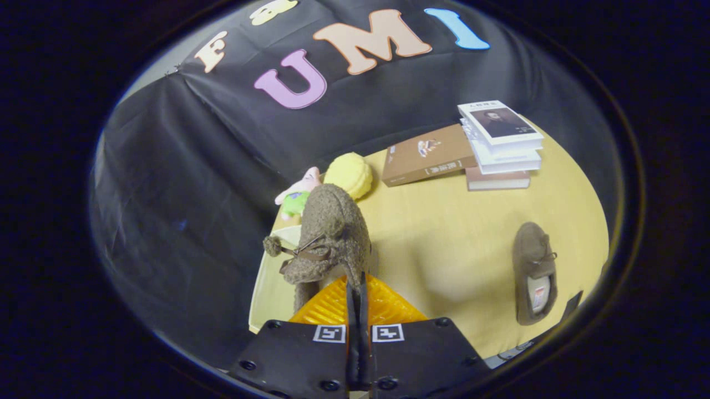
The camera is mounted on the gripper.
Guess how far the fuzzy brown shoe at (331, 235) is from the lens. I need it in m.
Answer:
About 0.139 metres.
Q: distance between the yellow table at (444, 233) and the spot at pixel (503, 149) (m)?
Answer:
About 0.269 metres.
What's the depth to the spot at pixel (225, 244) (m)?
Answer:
About 0.623 metres.
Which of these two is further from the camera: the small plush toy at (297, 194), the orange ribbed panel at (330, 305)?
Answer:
The small plush toy.
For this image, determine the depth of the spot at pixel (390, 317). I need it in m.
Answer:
About 0.081 metres.
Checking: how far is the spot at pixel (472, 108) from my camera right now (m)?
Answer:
About 0.410 metres.
